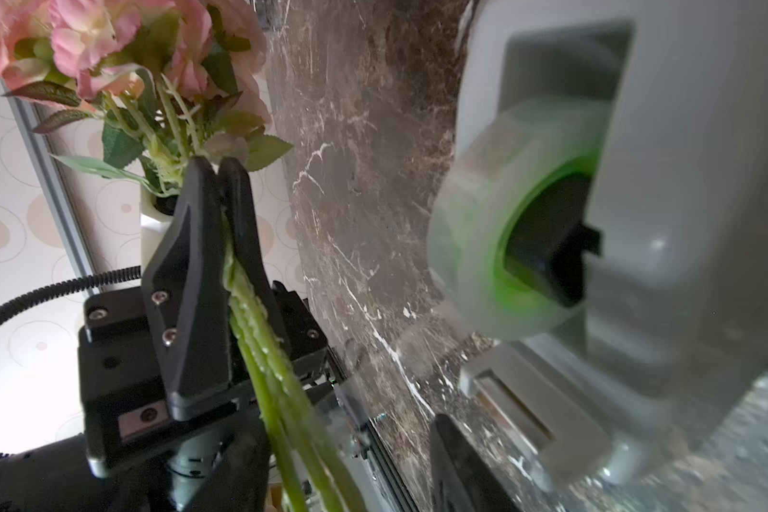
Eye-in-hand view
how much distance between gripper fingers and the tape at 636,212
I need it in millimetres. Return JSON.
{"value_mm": 85}

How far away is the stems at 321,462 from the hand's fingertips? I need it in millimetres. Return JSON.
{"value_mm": 11}

